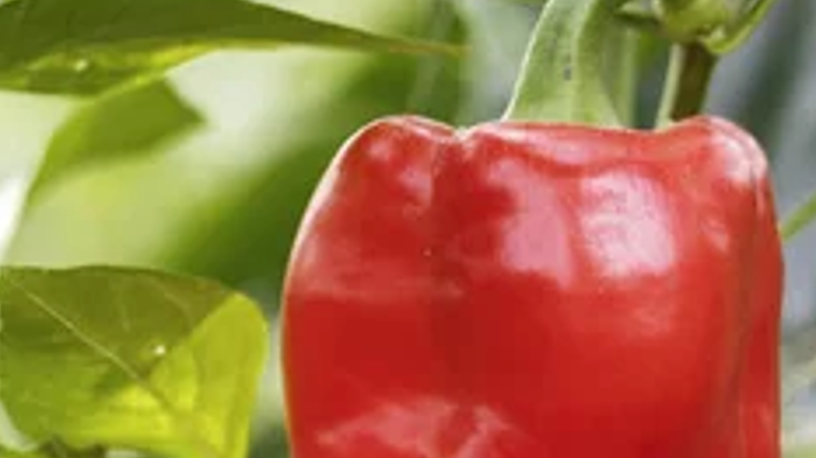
The camera sees the small green leaf at <134, 365> at a depth of fifty-four centimetres.
The estimated depth of the green leaf at <120, 40> from the camera is fifty-four centimetres.
The distance from the camera to the curved green stem at <593, 22> comes out to fifty-three centimetres.
